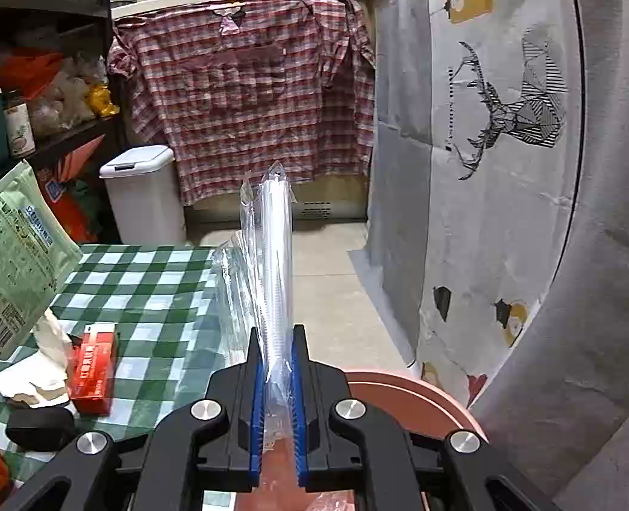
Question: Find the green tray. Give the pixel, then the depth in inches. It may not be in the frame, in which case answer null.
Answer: null

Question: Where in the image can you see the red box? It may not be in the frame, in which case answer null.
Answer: (94,365)

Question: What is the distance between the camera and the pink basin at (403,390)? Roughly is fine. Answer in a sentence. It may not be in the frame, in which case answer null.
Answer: The pink basin at (403,390) has a depth from the camera of 15 inches.

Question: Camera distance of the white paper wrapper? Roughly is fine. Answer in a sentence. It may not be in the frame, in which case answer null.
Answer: From where the picture was taken, the white paper wrapper is about 12 inches away.

